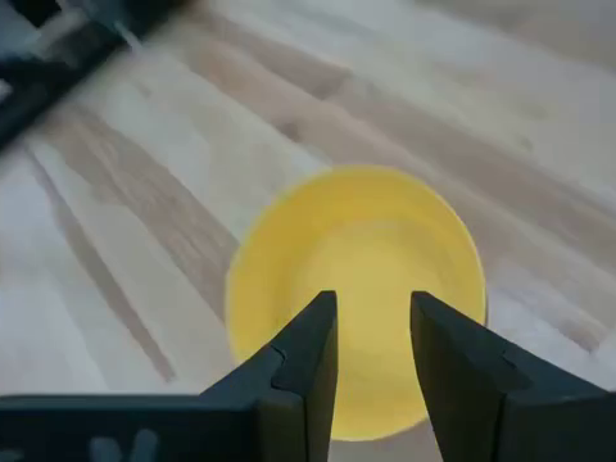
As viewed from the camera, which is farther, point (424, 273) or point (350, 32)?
point (350, 32)

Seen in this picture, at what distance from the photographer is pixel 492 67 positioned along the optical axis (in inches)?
12.17

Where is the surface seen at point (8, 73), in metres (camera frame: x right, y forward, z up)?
(-0.309, 0.447, 0.162)

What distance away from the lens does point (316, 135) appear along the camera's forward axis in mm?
338

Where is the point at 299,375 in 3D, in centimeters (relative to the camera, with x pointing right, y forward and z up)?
(-0.1, 6.4, -2.2)

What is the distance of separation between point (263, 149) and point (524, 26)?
229 mm

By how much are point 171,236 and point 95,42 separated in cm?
29.6

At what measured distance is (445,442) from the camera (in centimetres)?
8.0

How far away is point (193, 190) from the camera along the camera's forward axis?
0.356 m

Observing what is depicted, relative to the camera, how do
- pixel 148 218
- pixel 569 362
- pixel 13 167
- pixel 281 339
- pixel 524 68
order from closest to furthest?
1. pixel 281 339
2. pixel 569 362
3. pixel 524 68
4. pixel 148 218
5. pixel 13 167

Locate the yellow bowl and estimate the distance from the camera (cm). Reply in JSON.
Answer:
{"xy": [356, 289], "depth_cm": 22.9}

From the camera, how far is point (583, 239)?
23.0 cm

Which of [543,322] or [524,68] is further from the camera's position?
[524,68]

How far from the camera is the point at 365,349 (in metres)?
0.217

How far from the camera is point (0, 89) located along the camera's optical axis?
517 millimetres

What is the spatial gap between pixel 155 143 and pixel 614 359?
1.279 feet

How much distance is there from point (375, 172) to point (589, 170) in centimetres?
15.6

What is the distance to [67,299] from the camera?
34.8 cm
